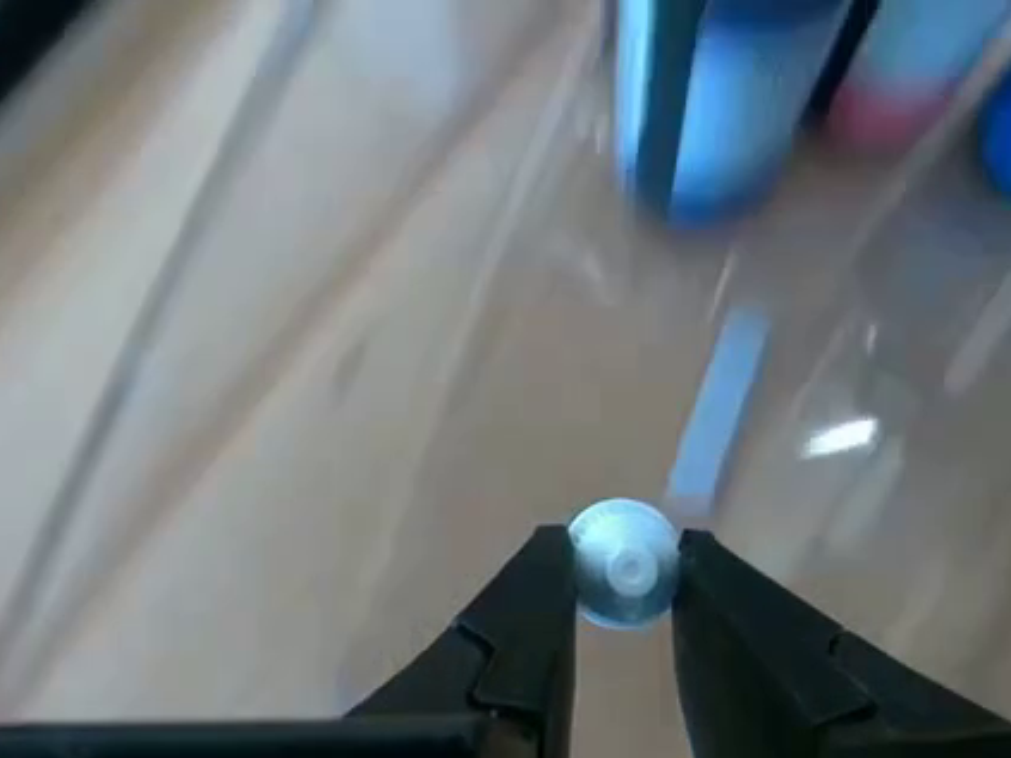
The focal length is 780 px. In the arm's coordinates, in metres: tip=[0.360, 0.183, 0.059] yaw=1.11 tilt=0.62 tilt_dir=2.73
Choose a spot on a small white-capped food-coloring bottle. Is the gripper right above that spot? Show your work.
Small white-capped food-coloring bottle: at (627, 567)
Spot straight below the gripper: (639, 572)
Gap right in the image ~ -0.002 m
Gap up in the image ~ -0.001 m
Image right, in the arm's axes = (cos(yaw), sin(yaw)) = (cos(1.11), sin(1.11)) = (0.445, 0.896)
Image up, in the arm's axes = (-sin(yaw), cos(yaw)) = (-0.896, 0.445)
Move = gap right * image right + gap up * image up = -0.002 * (0.445, 0.896) + (-0.001) * (-0.896, 0.445) = (0.000, -0.002) m
New position = tip + move = (0.360, 0.183) + (0.000, -0.002) = (0.360, 0.181) m
Distance to move = sqrt(0.000**2 + (-0.002)**2) = 0.002 m
Lined up (within 0.02 m)? 0.002 < 0.02, so yes
